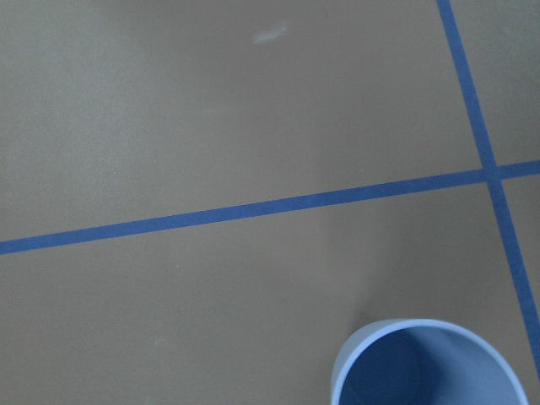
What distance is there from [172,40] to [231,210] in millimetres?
154

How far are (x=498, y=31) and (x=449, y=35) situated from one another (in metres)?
0.037

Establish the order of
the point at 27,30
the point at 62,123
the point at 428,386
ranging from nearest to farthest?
the point at 428,386
the point at 62,123
the point at 27,30

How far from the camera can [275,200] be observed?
0.290m

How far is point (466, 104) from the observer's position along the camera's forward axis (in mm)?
293

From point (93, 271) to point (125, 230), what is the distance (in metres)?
0.038

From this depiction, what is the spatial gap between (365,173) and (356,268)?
7.0 cm

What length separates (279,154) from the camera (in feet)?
0.975

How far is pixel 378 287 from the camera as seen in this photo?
272mm

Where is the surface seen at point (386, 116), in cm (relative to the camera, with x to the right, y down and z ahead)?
(8.7, -6.7, 29.6)

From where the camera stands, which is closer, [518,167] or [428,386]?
[428,386]

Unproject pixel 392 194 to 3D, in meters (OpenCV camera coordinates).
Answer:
(0.088, -0.007, 0.284)

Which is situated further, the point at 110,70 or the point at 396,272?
the point at 110,70

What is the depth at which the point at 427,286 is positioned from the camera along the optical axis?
0.269m

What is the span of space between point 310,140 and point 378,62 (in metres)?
0.083

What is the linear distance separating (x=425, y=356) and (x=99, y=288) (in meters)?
0.230

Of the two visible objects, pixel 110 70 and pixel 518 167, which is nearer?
pixel 518 167

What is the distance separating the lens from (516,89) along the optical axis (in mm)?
292

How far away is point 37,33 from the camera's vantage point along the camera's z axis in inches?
13.33

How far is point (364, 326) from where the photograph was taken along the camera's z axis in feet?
0.847

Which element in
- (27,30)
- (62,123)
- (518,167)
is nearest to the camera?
(518,167)

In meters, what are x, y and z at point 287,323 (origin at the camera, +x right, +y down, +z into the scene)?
(0.012, 0.082, 0.272)

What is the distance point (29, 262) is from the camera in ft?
0.971
